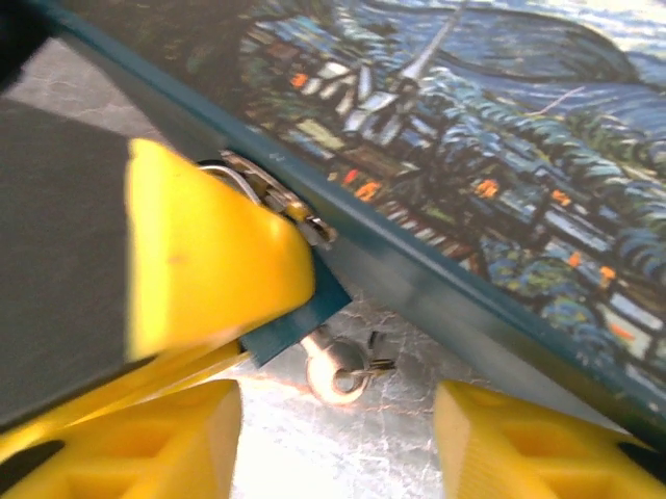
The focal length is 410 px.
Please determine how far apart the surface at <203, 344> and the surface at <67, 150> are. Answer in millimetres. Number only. 36
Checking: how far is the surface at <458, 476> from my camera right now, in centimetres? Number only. 8
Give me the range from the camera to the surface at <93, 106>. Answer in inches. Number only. 8
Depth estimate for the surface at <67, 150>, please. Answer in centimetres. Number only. 6
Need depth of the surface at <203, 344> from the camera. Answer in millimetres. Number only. 63
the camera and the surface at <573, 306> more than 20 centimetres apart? Nope.
